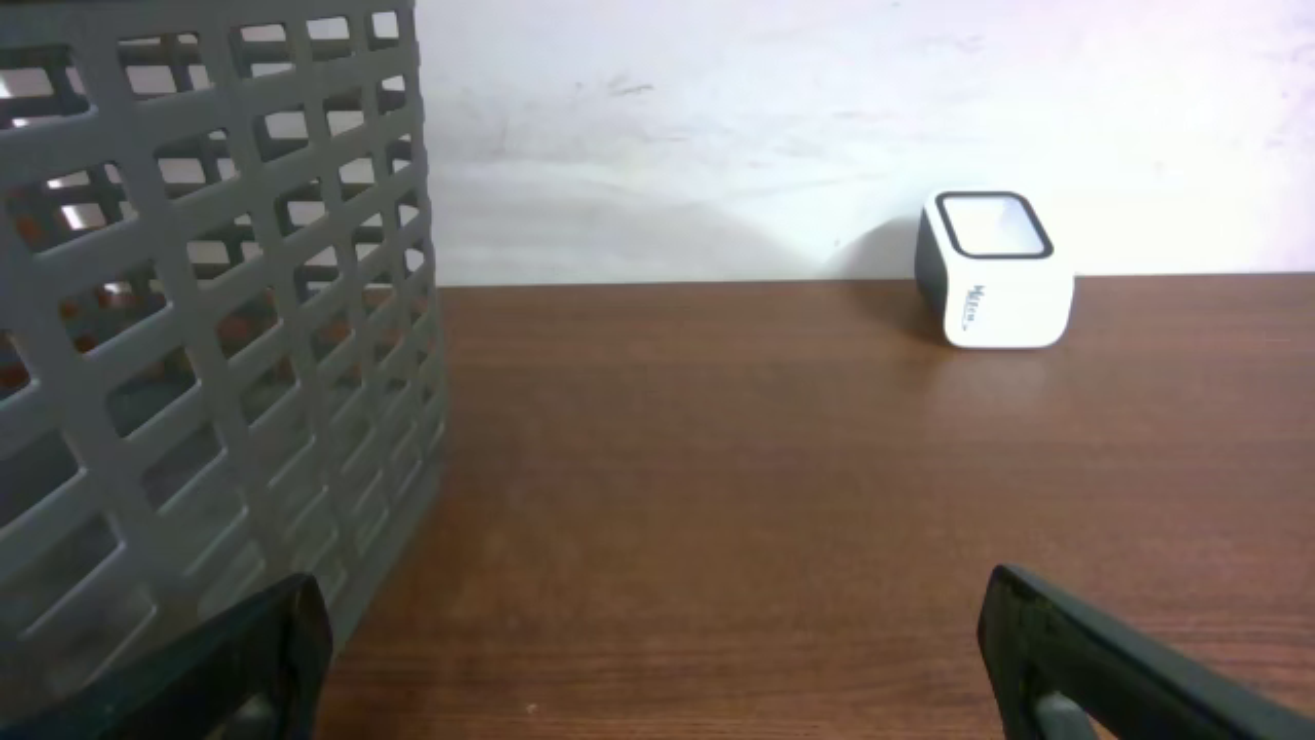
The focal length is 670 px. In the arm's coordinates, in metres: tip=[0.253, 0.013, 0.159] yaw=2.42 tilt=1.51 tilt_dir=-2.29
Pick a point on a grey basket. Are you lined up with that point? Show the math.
Grey basket: at (227, 399)
Going straight down, the gripper lands: below the picture
Gap right in the picture ~ -0.122 m
Gap up in the picture ~ 0.091 m
Picture right, in the arm's axes = (cos(yaw), sin(yaw)) = (cos(2.42), sin(2.42)) = (-0.751, 0.661)
Picture up, in the arm's axes = (-sin(yaw), cos(yaw)) = (-0.661, -0.751)
Move = gap right * picture right + gap up * picture up = -0.122 * (-0.751, 0.661) + 0.091 * (-0.661, -0.751) = (0.031, -0.149) m
Goal = tip + move = (0.253, 0.013) + (0.031, -0.149) = (0.284, -0.136) m
Length of the move = sqrt(0.031**2 + (-0.149)**2) = 0.152 m
Lined up (within 0.02 m)? 0.152 >= 0.02, so no
